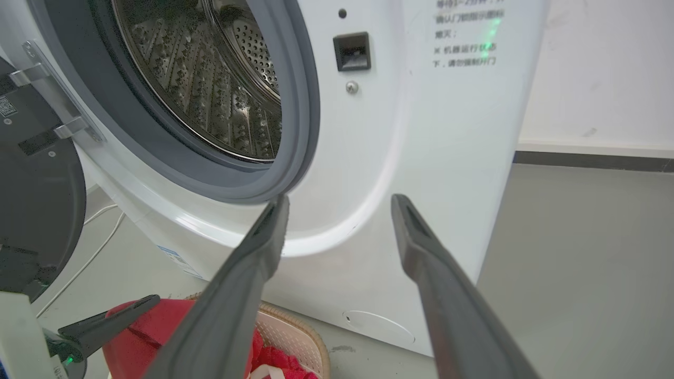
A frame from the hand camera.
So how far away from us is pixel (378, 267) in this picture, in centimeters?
Maybe 28.8 centimeters.
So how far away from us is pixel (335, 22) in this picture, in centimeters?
Maybe 16.0 centimeters.
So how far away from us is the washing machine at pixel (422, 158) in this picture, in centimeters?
Maybe 17.7 centimeters.
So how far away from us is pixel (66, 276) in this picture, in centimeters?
Maybe 76.9 centimeters.
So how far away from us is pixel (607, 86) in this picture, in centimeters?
Maybe 55.8 centimeters.
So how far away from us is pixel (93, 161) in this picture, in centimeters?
Maybe 39.4 centimeters.
